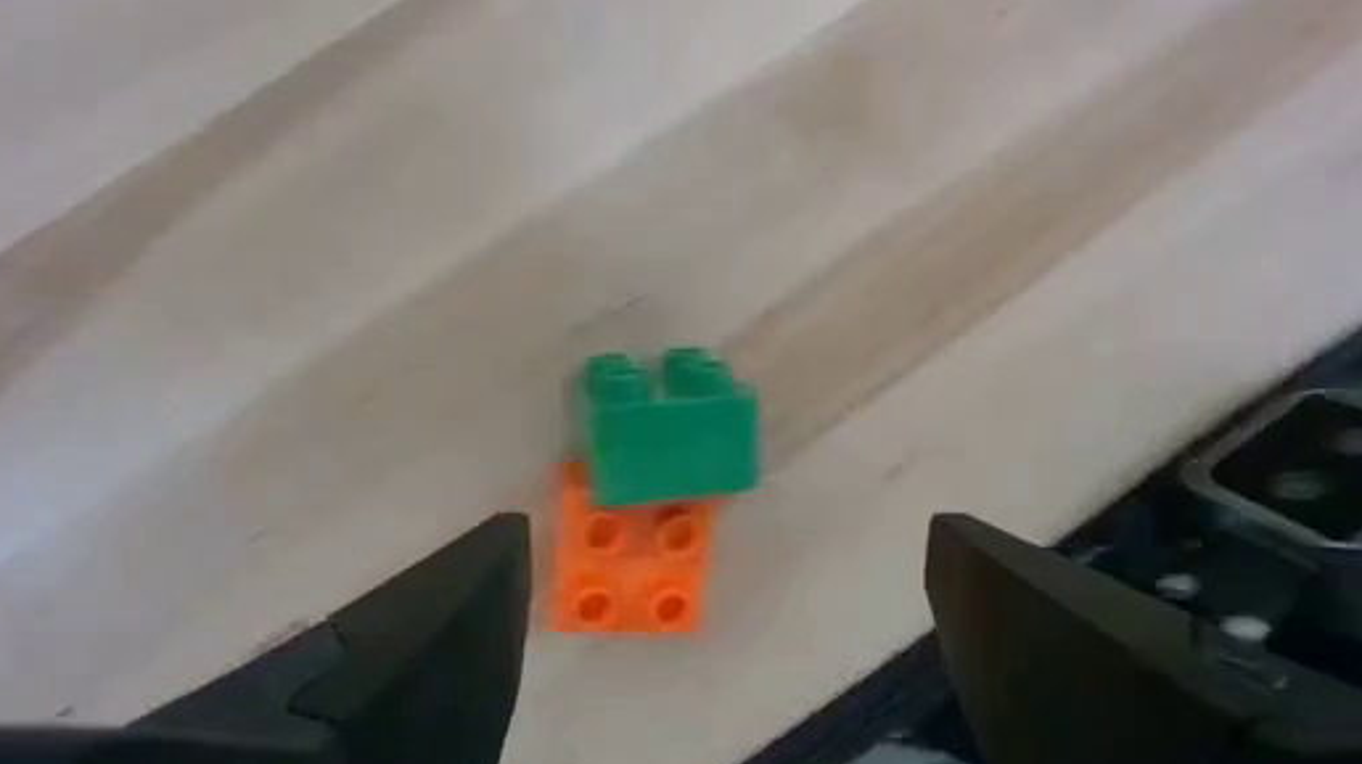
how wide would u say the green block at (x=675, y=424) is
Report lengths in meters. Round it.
0.03m

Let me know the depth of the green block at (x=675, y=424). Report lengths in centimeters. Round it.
16cm

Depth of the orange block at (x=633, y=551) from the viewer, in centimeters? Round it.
17cm

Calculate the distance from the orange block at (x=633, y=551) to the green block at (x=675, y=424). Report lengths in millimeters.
30mm

